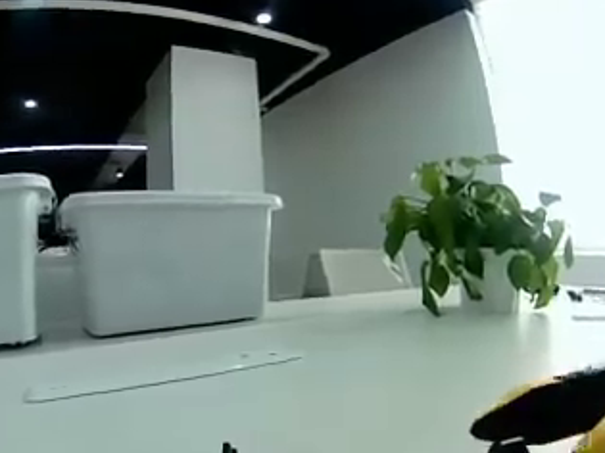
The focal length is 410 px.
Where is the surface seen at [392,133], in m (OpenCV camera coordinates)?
(0.721, -0.752, 3.122)

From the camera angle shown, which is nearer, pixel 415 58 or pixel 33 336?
pixel 33 336

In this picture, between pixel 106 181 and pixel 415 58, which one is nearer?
pixel 415 58

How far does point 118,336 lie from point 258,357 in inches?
12.47

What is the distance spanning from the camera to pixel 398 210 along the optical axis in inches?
32.31

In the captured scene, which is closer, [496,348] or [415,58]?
[496,348]

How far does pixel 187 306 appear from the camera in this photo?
69.5 centimetres

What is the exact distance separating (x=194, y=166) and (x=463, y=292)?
2.414m

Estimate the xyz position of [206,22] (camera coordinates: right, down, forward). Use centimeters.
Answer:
(-66.2, -163.8, 284.2)

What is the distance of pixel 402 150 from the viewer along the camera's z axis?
9.951ft

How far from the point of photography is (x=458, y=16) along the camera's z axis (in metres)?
2.529

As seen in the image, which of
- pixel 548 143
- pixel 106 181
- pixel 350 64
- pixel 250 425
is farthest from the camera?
pixel 106 181

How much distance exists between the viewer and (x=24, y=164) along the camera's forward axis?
171.09 inches

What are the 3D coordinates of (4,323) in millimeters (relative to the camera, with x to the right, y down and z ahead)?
(-466, 133, 501)

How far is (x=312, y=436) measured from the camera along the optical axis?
0.231 m

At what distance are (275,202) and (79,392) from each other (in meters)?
0.547

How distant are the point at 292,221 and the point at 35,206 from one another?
3644 mm

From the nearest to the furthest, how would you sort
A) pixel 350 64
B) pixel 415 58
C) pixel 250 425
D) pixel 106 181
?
pixel 250 425, pixel 415 58, pixel 350 64, pixel 106 181

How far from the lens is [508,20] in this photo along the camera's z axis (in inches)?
86.82

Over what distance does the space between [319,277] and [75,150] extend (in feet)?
14.887

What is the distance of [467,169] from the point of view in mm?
876

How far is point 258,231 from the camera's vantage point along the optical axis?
30.40 inches

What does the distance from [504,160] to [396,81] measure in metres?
2.585
